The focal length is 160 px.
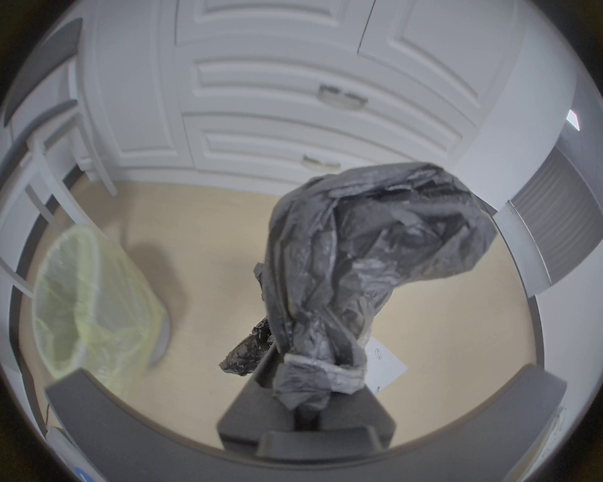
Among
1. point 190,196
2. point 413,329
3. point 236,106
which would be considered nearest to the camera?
point 236,106

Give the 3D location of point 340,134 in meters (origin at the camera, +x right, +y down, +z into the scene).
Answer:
(0.097, -0.267, 0.355)

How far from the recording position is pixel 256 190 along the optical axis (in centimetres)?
53.9

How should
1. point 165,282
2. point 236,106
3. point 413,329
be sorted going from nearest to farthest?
1. point 236,106
2. point 165,282
3. point 413,329

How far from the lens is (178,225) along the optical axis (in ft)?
1.40

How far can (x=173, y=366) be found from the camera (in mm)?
239

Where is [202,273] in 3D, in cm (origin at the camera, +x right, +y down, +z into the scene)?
(-25.2, 8.2, 37.0)

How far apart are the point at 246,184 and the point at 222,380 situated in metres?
0.55

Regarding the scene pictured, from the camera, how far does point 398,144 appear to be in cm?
35.0

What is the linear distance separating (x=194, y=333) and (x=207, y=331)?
3.2 cm

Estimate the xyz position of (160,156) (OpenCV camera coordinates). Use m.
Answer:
(-0.472, -0.285, 0.398)

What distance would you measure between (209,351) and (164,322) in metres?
0.12

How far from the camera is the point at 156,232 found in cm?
39.8

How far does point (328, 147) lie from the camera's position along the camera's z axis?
15.31 inches

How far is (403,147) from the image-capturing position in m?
0.35

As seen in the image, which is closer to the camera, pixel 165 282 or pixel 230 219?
pixel 165 282

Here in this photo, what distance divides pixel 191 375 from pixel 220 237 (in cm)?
35.2

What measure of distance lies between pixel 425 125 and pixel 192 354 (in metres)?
0.77

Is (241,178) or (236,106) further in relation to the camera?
(241,178)

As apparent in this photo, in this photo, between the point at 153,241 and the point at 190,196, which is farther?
the point at 190,196

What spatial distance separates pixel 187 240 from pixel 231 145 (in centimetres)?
29.7

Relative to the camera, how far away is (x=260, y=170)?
18.30 inches

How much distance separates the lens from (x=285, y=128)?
1.163ft
